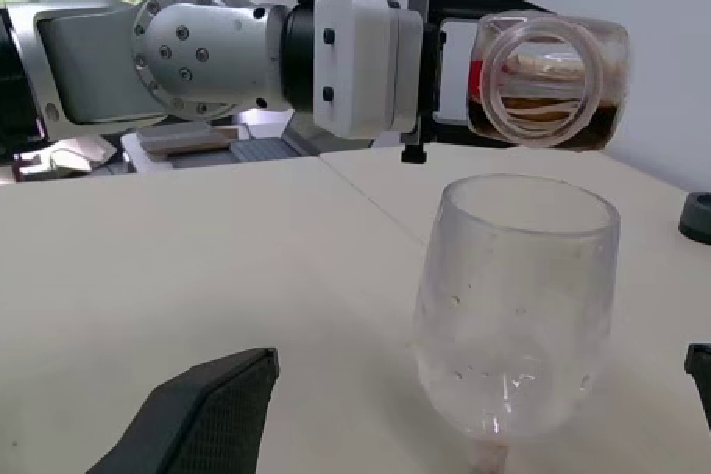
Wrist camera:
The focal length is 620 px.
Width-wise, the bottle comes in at 0.055 m.
